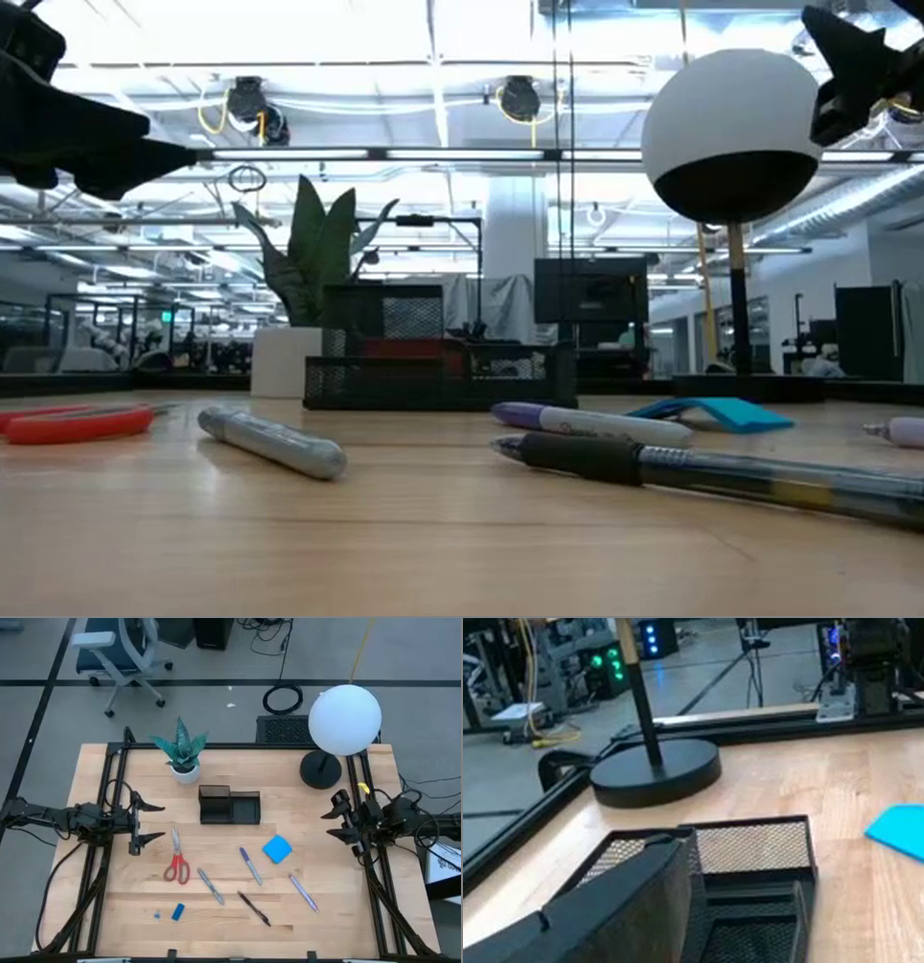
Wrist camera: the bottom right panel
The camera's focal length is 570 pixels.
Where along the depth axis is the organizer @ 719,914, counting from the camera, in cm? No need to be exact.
41 cm
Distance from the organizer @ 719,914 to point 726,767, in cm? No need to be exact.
32 cm
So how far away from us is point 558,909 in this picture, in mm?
81 mm
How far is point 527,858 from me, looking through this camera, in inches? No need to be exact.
23 in
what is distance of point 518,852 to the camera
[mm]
612 mm
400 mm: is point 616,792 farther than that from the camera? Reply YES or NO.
YES
